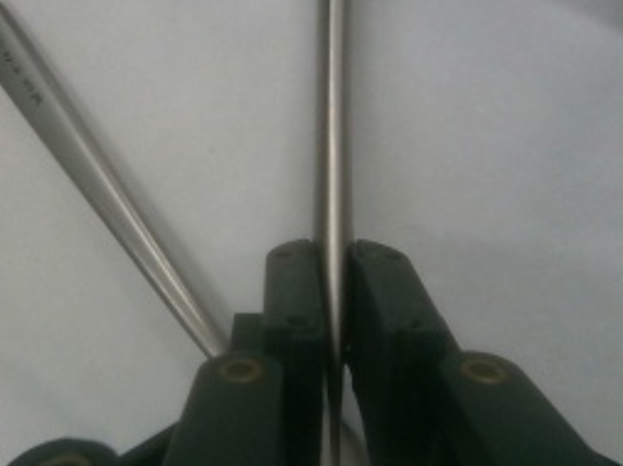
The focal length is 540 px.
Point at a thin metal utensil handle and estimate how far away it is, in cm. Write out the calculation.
Pixel: (3, 48)
Edges: (80, 189), (112, 166)
Size in pixels = √((112 - 80)² + (189 - 166)²) = 39 px
Actual size ≈ 1.0 cm
Depth = focal length × actual size / size in pixels = 540 × 1.0 / 39 = 13.8 cm
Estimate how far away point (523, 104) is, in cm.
11.6
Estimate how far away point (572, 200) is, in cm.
11.2
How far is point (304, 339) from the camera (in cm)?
7.2
